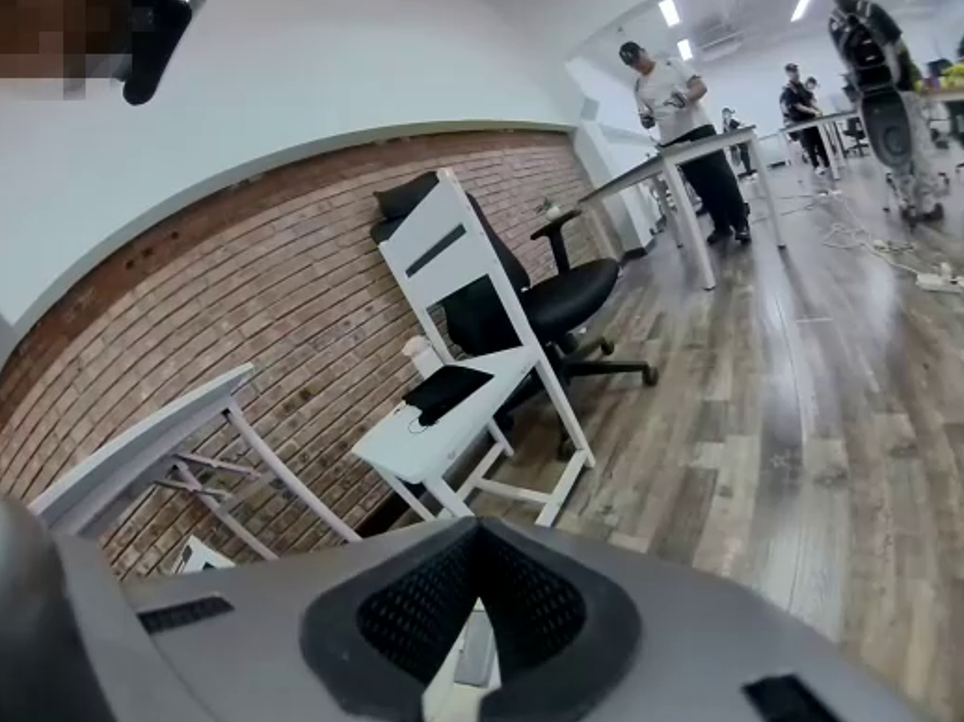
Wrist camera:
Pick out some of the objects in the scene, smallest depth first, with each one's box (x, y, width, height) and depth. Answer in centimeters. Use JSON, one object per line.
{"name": "white folding chair", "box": [354, 169, 242, 358], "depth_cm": 68.0}
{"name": "black office chair", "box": [372, 171, 287, 250], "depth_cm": 82.4}
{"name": "white desk", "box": [577, 125, 208, 165], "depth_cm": 95.9}

